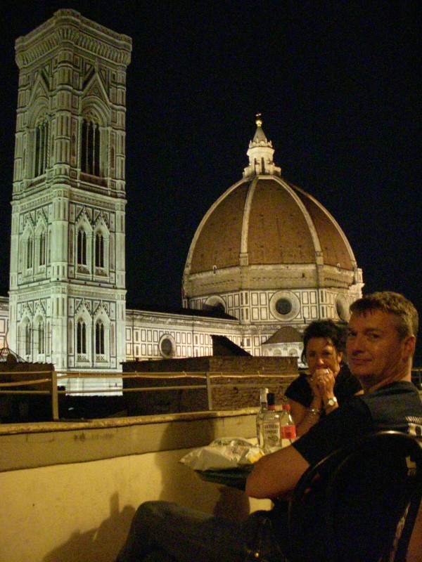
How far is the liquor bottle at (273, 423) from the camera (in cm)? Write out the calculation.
Edge pixels: (272, 392), (271, 452)
True size ≈ 23.8 cm
Size in the image = sqrt((272 - 271)^2 + (452 - 392)^2) = 60 px
Focal length ≈ 620 px
Depth = focal length * true size / size in the image = 620 * 23.8 / 60 = 245.9 cm
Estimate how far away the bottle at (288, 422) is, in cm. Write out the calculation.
Edge pixels: (285, 404), (289, 444)
True size ≈ 16.6 cm
Size in the image = sqrt((289 - 285)^2 + (444 - 404)^2) = 40 px
Depth = focal length * true size / size in the image = 620 * 16.6 / 40 = 257.3 cm
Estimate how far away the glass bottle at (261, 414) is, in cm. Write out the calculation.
Edge pixels: (266, 388), (259, 446)
True size ≈ 24.1 cm
Size in the image = sqrt((266 - 259)^2 + (446 - 388)^2) = 58 px
Depth = focal length * true size / size in the image = 620 * 24.1 / 58 = 257.6 cm
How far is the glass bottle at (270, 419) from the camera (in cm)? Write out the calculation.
Edge pixels: (270, 392), (272, 452)
True size ≈ 23.9 cm
Size in the image = sqrt((272 - 270)^2 + (452 - 392)^2) = 60 px
Depth = focal length * true size / size in the image = 620 * 23.9 / 60 = 247.0 cm
